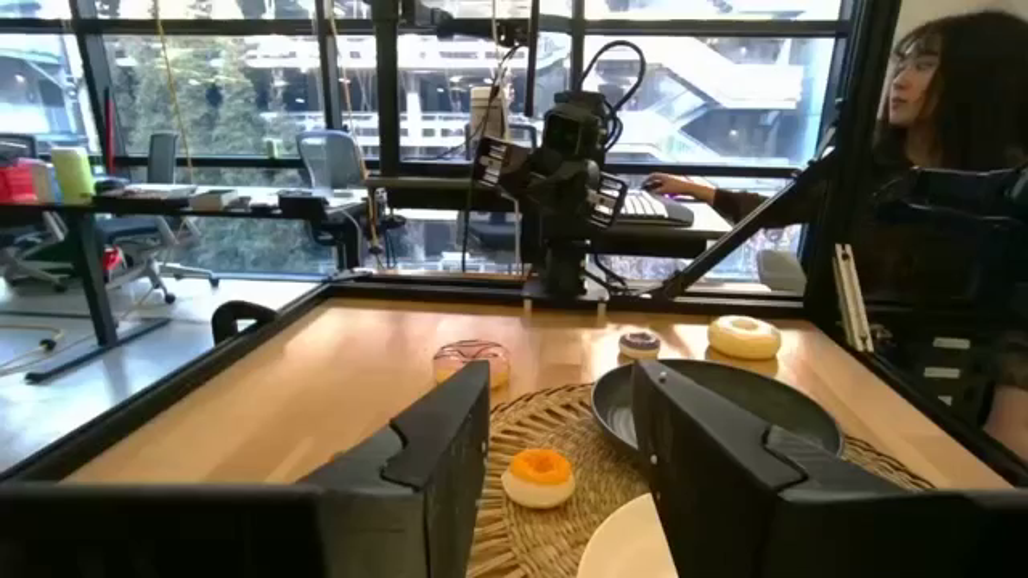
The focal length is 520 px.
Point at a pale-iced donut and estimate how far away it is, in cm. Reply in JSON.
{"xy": [744, 337], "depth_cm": 60.5}
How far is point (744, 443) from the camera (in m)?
0.07
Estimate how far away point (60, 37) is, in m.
3.38
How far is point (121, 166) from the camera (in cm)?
349.5
